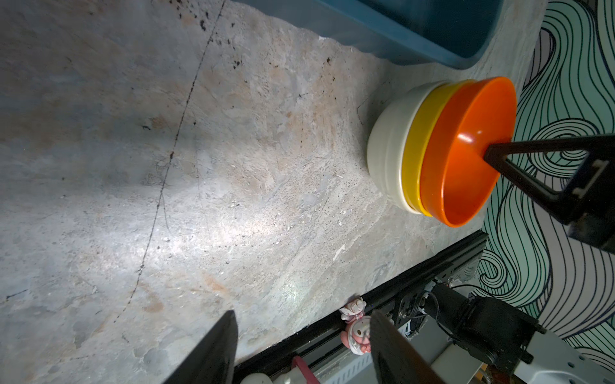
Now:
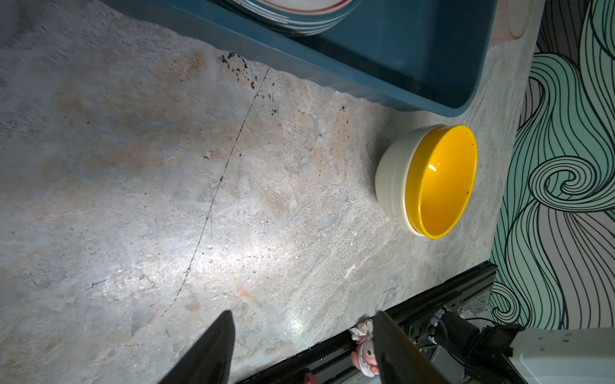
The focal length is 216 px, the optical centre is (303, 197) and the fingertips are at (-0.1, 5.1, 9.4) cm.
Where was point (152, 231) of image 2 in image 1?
[83, 226]
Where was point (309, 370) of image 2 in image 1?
[297, 354]
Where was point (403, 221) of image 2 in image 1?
[398, 198]
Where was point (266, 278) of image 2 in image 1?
[243, 268]
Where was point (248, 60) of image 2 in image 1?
out of view
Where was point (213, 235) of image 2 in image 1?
[169, 225]
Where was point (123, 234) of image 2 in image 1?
[40, 232]
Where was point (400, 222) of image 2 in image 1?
[395, 200]
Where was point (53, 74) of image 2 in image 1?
out of view
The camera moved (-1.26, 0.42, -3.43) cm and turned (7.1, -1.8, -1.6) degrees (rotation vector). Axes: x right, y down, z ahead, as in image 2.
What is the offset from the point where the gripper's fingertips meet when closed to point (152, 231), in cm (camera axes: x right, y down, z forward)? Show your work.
In image 1: (83, 226)
Lens distortion: small
With the camera's turn undone = (83, 226) rotated by (-7.1, 1.8, 1.6) degrees = (91, 246)
Disparity in x = 91 − 152 = -61 px
Pixels from centre = 91 − 303 = -212 px
Depth = (focal length × move right − pixels from centre × move ahead) ÷ disparity = (216 × (-1.26) − (-212) × (-3.43)) ÷ (-61) = (-272.16 − 727.16) ÷ (-61) = -999.32 ÷ (-61) = 16.4 cm
Right of the camera ≈ -11.4 cm
Down from the camera ≈ 2.4 cm
From the fingertips = (right, down, depth) − fingertips = (-11.4, 2.4, 16.4) − (-0.1, 5.1, 9.4) = (-11.3, -2.7, 7.0) cm
Between the fingers? no
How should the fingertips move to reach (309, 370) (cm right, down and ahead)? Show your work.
In image 1: (297, 354)
Lens distortion: small
With the camera's turn undone = (297, 354) rotated by (-7.1, 1.8, 1.6) degrees = (298, 399)
Disparity in y = 399 − 370 = 29 px
Pixels from centre = 399 − 197 = 202 px
Depth = (focal length × move down − pixels from centre × move ahead) ÷ disparity = (216 × 0.42 − 202 × (-3.43)) ÷ 29 = (90.72 − (-692.86)) ÷ 29 = 783.58 ÷ 29 = 27.0 cm
Right of the camera ≈ 0.9 cm
Down from the camera ≈ 20.3 cm
From the fingertips = (right, down, depth) − fingertips = (0.9, 20.3, 27.0) − (-0.1, 5.1, 9.4) = (1.0, 15.2, 17.6) cm
Between the fingers? no
